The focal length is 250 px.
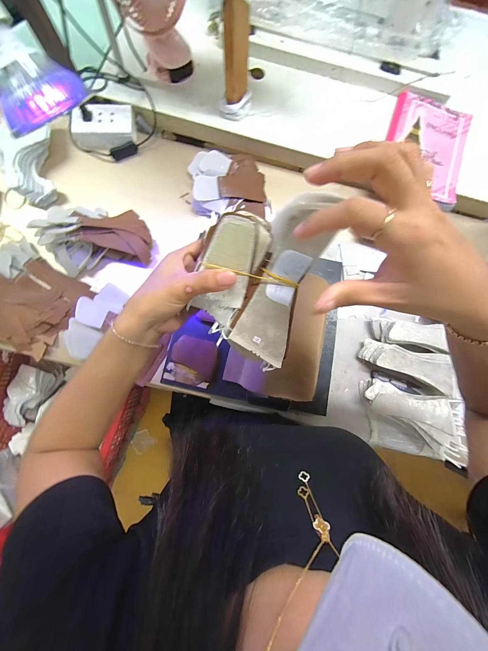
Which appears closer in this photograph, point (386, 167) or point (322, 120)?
point (386, 167)

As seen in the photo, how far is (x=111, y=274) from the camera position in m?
0.520

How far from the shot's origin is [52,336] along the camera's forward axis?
47.6cm

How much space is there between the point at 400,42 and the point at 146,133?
616 mm

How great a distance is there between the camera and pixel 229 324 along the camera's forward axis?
241mm

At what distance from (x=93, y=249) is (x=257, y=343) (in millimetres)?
420

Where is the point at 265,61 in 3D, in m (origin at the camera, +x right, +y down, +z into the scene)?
(0.050, -0.605, 0.568)

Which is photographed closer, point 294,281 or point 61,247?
point 294,281

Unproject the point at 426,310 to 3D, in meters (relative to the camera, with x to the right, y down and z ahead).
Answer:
(0.127, -0.010, 0.172)

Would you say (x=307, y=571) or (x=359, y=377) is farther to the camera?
(x=359, y=377)

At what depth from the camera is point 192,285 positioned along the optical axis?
227 mm

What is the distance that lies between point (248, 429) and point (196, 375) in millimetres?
204

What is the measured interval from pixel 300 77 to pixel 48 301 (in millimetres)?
729

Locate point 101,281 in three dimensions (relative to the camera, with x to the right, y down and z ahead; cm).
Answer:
(-29.7, -9.2, 51.6)

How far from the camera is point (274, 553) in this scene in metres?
0.171

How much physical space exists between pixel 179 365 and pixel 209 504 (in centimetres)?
28.9

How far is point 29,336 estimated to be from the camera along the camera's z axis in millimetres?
452

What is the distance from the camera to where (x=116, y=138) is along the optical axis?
0.529m

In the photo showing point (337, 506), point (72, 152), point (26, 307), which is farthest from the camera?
point (72, 152)

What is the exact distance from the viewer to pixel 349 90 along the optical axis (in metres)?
0.556

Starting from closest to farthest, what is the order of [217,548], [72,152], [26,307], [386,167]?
[386,167] → [217,548] → [26,307] → [72,152]

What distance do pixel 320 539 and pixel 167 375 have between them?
34.1 cm

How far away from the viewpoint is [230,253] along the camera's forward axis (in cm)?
22.2
